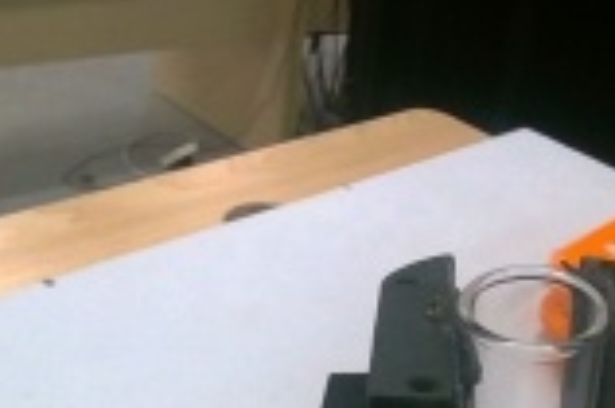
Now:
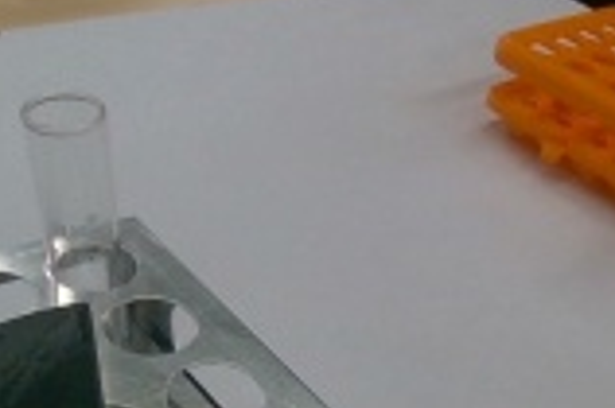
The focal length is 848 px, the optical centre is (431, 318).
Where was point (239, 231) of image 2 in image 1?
out of view
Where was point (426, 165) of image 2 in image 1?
hidden
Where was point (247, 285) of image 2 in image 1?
out of view
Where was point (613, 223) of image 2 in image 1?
out of view
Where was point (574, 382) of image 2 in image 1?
out of view
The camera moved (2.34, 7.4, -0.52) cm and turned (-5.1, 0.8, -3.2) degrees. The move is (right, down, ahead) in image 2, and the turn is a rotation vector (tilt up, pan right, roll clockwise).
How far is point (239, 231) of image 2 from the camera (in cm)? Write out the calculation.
Match in image 1: out of view, so can't triangulate
Depth by eye ≈ 33.0 cm
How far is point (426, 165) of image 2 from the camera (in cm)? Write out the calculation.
Match in image 1: hidden, so can't triangulate
Depth by eye ≈ 40.0 cm
